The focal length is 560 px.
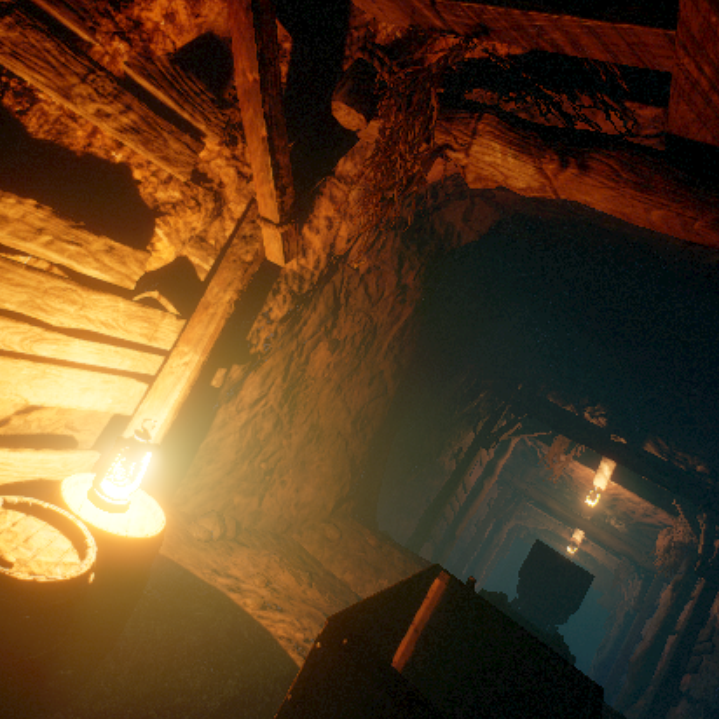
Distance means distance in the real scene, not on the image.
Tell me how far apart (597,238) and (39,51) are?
5.44 m

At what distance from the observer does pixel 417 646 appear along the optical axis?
11.7 feet

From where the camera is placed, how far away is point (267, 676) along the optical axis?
411 centimetres

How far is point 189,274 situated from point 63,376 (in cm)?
110

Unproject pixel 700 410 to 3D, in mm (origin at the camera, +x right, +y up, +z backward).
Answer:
(5296, -742, -9212)

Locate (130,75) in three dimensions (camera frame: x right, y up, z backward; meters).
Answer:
(-1.13, 1.40, -2.55)

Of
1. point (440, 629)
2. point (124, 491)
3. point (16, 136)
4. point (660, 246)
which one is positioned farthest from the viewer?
point (660, 246)

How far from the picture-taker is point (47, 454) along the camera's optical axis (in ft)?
10.8

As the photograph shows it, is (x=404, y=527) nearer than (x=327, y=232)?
No

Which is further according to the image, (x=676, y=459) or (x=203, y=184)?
(x=676, y=459)

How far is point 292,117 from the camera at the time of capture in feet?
10.6

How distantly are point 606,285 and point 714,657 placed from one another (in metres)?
6.86

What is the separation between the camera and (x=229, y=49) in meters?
2.97

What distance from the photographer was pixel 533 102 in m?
3.74

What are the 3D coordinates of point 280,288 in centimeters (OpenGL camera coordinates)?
(-67, 60, -459)

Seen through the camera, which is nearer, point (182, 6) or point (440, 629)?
point (182, 6)

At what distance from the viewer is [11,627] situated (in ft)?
7.27

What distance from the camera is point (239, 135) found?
125 inches

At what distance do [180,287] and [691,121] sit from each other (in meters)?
3.09

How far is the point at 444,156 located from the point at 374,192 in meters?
0.46

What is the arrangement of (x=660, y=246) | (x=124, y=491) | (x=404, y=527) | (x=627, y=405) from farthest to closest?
(x=404, y=527), (x=627, y=405), (x=660, y=246), (x=124, y=491)

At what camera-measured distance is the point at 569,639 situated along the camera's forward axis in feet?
95.5

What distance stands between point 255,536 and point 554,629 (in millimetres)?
6499
